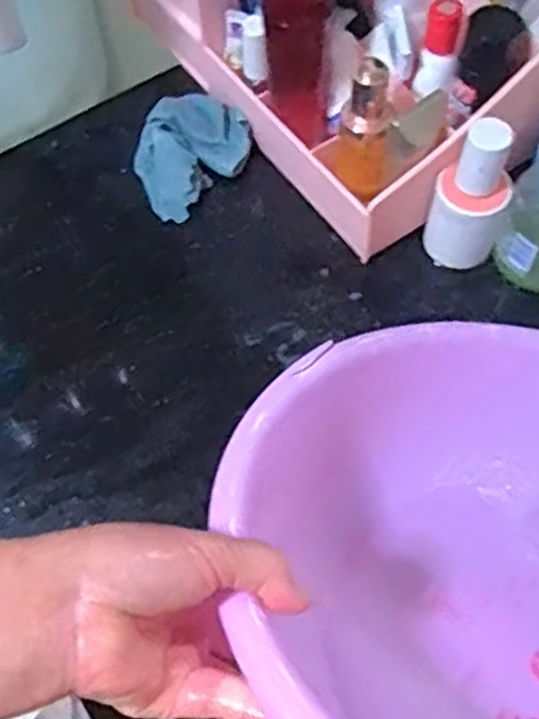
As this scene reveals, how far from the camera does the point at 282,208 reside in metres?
0.621

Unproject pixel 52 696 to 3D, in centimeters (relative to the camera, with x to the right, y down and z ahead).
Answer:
(-7.8, 12.0, 29.0)

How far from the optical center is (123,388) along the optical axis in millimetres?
566

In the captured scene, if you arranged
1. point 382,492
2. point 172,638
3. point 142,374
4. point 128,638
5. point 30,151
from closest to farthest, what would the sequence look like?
point 128,638 < point 172,638 < point 382,492 < point 142,374 < point 30,151

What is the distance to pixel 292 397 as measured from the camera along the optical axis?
0.442 m

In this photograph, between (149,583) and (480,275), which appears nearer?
(149,583)

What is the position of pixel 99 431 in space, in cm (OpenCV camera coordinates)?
(-11.7, 5.0, 55.5)

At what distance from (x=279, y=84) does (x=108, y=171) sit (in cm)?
15.7

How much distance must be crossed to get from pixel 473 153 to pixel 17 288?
0.344 metres

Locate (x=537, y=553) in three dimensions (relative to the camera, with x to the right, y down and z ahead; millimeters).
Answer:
(166, 120, 500)

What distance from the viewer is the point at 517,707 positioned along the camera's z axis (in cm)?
42.4

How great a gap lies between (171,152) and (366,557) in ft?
1.140

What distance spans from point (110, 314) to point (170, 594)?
324 mm

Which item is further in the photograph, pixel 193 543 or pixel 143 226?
pixel 143 226

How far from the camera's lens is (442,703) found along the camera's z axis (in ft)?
1.369

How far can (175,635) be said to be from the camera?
33.7 cm

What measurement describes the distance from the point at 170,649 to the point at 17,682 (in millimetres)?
69

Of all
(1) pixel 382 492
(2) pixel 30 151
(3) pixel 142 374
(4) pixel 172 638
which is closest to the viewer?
(4) pixel 172 638

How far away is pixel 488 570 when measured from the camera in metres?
0.488

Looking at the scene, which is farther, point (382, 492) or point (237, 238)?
point (237, 238)

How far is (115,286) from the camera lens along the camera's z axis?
0.609 meters

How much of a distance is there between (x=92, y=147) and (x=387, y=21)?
25.1 cm

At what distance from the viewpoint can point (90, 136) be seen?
0.653 metres
